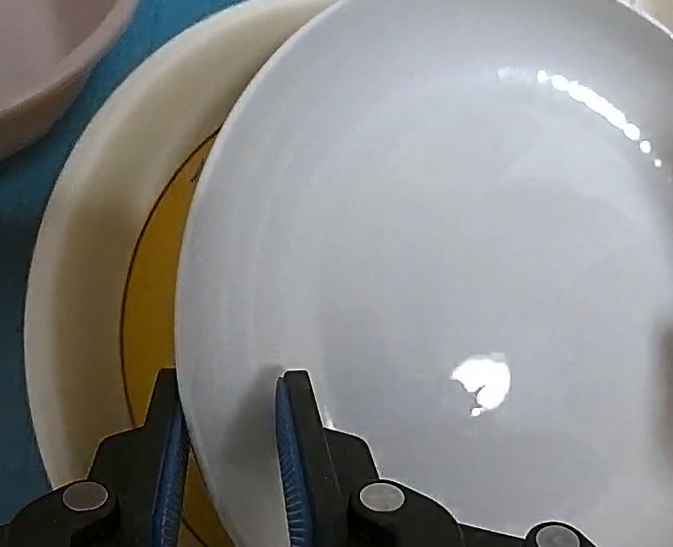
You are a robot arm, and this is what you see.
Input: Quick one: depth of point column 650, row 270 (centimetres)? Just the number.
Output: 17.6
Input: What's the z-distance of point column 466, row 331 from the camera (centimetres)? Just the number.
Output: 15.2
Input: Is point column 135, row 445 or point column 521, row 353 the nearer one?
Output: point column 135, row 445
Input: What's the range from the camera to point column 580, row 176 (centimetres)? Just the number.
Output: 17.4
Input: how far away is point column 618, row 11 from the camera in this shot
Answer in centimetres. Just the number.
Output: 15.5
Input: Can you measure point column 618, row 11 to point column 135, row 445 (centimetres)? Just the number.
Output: 18.0
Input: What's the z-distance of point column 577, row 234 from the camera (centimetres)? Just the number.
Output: 17.0
